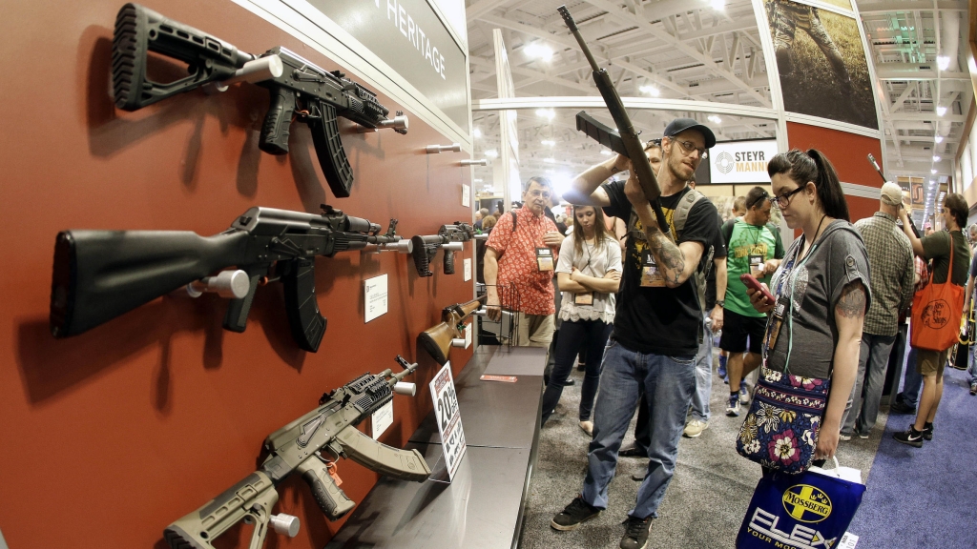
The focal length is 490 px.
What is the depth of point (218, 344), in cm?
87.0
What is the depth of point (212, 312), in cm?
85.8
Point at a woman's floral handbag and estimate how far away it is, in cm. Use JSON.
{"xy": [783, 421], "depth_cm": 139.5}
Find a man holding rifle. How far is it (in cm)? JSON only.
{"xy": [648, 323], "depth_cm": 166.6}
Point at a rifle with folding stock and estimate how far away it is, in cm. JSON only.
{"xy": [197, 257], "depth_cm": 75.9}
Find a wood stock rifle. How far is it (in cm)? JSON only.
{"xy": [447, 329], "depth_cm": 183.6}
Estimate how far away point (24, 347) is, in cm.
63.9
